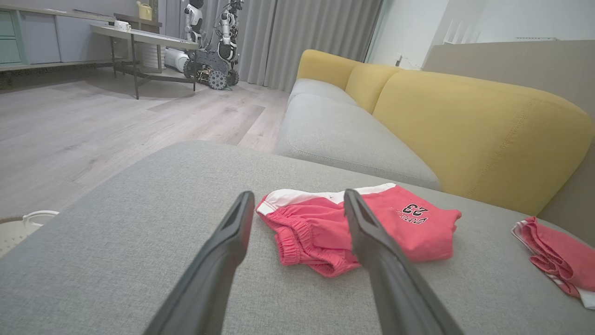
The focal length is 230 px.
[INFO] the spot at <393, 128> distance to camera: 51.1 in.
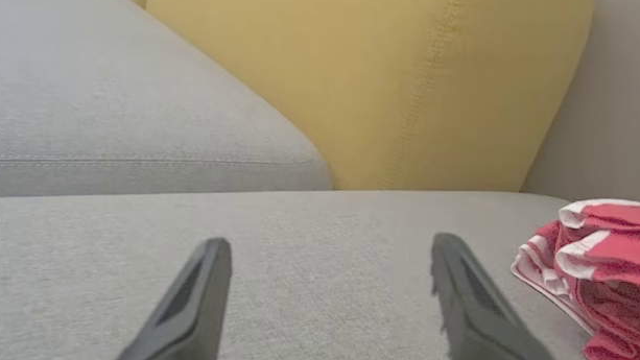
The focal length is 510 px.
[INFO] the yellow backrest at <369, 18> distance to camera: 26.3 in.
